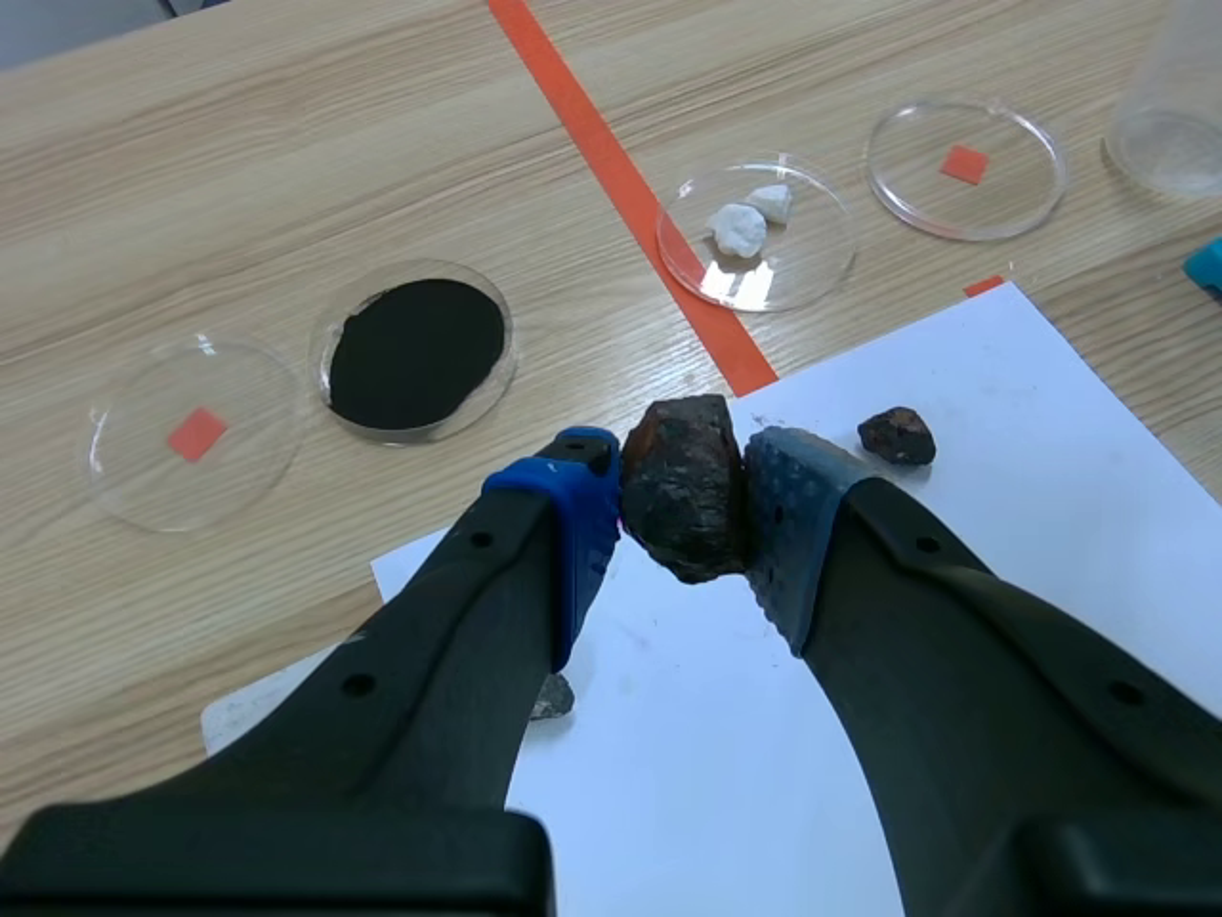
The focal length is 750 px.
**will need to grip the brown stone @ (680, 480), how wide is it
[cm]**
2.3 centimeters.

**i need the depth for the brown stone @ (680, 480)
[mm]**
133 millimeters.

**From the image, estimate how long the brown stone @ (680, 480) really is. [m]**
0.034 meters.

